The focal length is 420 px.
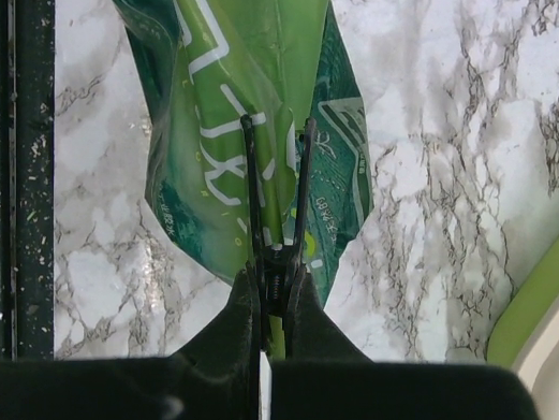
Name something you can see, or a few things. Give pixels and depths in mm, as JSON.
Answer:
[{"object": "bag", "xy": [221, 84], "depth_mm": 135}]

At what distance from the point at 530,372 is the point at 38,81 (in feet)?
1.261

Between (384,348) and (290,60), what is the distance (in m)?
0.237

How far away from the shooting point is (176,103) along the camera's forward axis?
0.165 meters

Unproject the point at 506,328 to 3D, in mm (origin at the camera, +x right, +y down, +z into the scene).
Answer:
(167, 87, 297)

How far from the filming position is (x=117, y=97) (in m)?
0.308

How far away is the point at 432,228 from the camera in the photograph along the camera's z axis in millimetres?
321

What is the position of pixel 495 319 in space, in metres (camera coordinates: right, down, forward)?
(0.174, 0.088, 0.327)

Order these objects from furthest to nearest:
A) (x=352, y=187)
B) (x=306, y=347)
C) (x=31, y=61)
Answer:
(x=31, y=61) → (x=352, y=187) → (x=306, y=347)

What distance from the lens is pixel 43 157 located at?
0.321 meters

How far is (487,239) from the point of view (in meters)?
0.323

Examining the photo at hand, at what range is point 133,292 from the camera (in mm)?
316

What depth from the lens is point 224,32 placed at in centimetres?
13.1

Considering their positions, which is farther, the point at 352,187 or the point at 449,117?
the point at 449,117

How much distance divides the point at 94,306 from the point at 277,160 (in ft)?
0.772

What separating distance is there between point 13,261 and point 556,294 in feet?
1.246

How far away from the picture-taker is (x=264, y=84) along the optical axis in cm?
14.7

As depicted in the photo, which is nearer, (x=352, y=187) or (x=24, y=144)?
(x=352, y=187)
